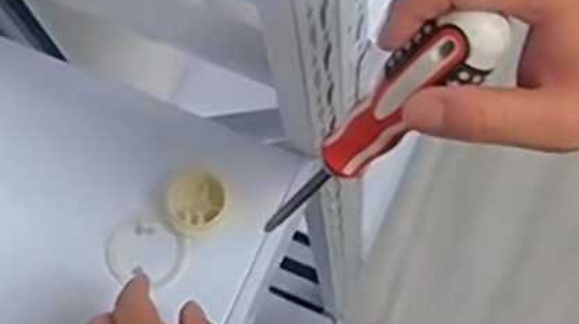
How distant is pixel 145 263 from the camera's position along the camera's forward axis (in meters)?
0.647

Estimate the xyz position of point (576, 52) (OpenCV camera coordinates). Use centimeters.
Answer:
(11.1, -4.2, 34.1)

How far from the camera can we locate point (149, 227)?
65.6 centimetres

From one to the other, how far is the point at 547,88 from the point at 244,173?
0.366 meters

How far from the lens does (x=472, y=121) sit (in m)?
0.352

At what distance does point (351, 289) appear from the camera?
1.532m

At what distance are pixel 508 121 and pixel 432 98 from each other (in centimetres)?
3.1

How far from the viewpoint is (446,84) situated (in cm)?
35.3

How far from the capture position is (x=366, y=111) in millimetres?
393

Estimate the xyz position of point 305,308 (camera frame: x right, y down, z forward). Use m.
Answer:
(0.028, 0.240, 1.490)

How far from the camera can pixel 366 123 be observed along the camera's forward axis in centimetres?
39.4

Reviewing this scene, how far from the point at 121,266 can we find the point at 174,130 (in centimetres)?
11.4

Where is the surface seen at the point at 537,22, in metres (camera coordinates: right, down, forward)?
(0.097, -0.054, 0.343)

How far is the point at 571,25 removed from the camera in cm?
33.9

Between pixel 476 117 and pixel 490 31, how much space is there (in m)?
0.034

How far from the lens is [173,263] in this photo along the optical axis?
0.644 metres
